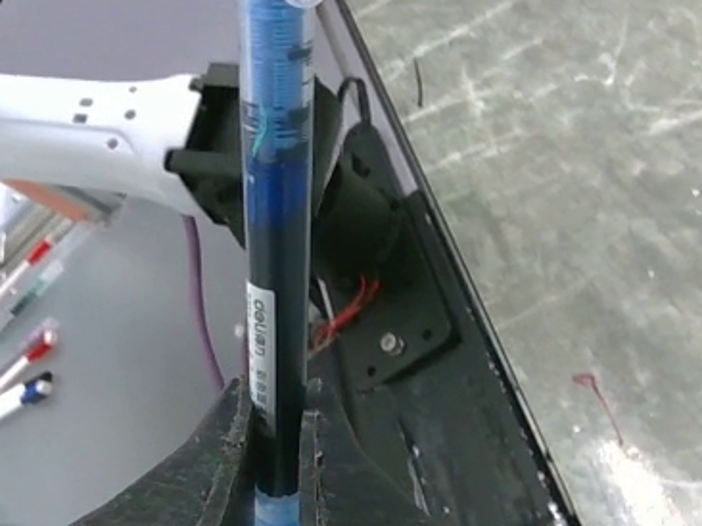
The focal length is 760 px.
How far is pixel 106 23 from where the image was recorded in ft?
2.12

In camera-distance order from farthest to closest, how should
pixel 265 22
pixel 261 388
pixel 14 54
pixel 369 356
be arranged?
1. pixel 14 54
2. pixel 369 356
3. pixel 261 388
4. pixel 265 22

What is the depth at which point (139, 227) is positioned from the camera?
2.299 ft

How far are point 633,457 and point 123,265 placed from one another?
49.7cm

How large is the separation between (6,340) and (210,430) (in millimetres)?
752

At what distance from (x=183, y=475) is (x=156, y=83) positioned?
1.123 ft

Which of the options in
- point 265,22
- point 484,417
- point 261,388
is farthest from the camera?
point 484,417

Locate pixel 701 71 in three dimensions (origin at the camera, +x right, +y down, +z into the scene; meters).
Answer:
(0.177, -0.096, 0.396)

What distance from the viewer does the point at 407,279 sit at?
44.6 centimetres

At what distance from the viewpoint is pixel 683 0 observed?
16.63 inches

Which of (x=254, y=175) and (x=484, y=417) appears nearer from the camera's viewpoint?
(x=254, y=175)

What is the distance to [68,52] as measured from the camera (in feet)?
2.16

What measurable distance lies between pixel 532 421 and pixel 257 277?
287mm

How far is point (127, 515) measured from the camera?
7.9 centimetres

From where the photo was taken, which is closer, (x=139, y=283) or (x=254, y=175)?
(x=254, y=175)

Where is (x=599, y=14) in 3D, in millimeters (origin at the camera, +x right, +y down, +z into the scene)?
(145, -145, 457)

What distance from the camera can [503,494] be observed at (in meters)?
0.36

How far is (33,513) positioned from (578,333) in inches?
18.78

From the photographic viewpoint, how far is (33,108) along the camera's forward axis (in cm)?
40.4

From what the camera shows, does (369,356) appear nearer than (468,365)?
No

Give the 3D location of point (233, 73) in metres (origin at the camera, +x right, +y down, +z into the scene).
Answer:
(-0.061, -0.097, 0.390)

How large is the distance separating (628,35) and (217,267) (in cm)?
32.7

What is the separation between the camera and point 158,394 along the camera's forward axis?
568mm
